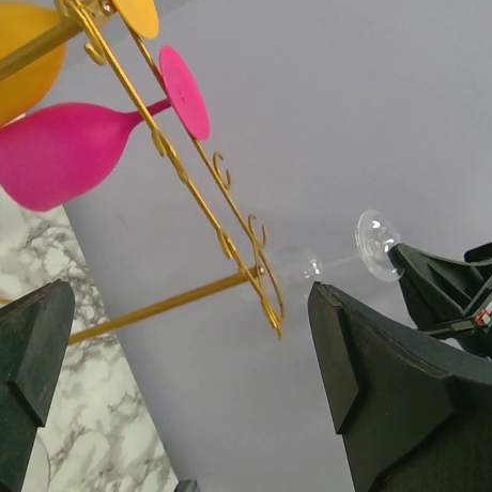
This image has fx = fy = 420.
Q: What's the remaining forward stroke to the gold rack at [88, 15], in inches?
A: 6
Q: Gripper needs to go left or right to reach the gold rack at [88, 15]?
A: left
